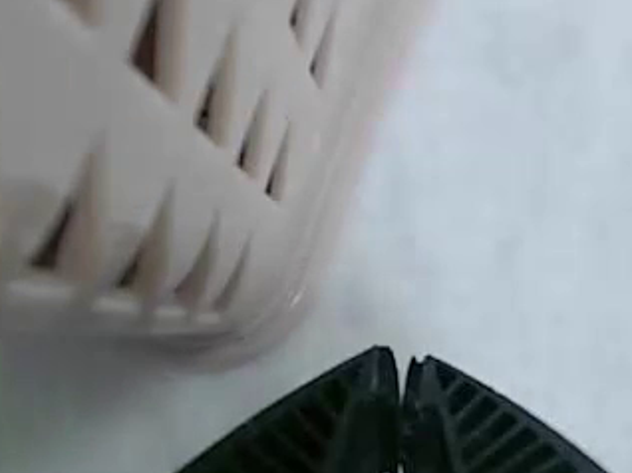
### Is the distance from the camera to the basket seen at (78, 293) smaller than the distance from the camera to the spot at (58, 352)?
yes

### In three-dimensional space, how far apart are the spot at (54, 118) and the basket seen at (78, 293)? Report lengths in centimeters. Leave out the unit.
1.8

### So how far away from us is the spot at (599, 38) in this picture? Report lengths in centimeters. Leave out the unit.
13.5

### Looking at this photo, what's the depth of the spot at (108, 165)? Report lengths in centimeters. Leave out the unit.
6.3

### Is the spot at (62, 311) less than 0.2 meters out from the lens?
yes

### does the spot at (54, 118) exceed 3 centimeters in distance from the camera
yes

